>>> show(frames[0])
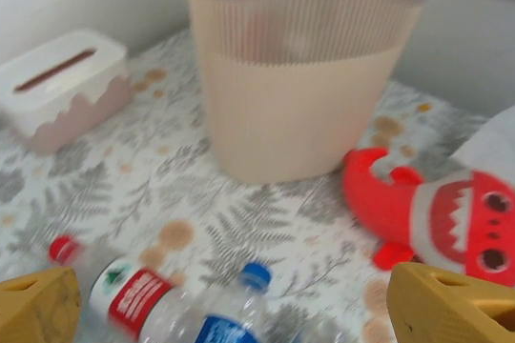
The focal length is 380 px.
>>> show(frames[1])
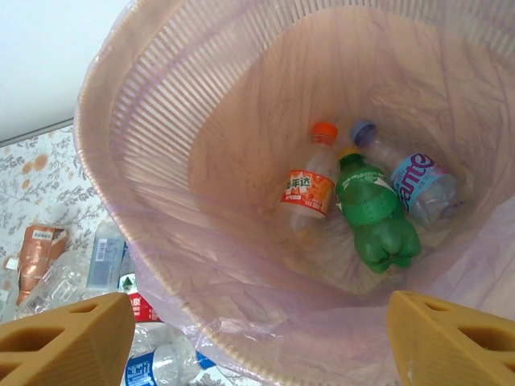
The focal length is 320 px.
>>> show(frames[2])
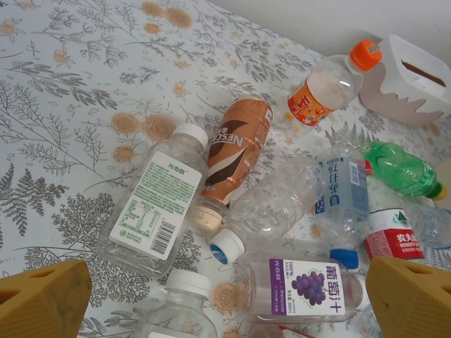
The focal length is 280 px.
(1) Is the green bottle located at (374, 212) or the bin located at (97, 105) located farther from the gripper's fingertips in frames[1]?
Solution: The green bottle
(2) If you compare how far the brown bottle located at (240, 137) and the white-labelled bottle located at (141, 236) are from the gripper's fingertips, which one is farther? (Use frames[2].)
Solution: The brown bottle
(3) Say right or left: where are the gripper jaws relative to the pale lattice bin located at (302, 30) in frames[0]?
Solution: Left
